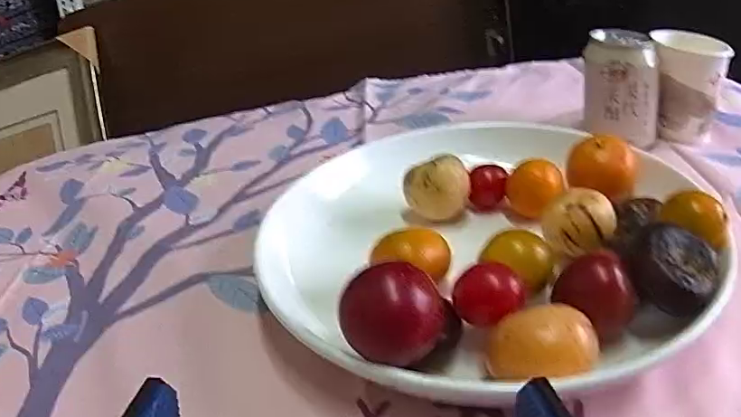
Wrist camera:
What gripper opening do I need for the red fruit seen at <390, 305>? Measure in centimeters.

Maybe 3.9 cm.

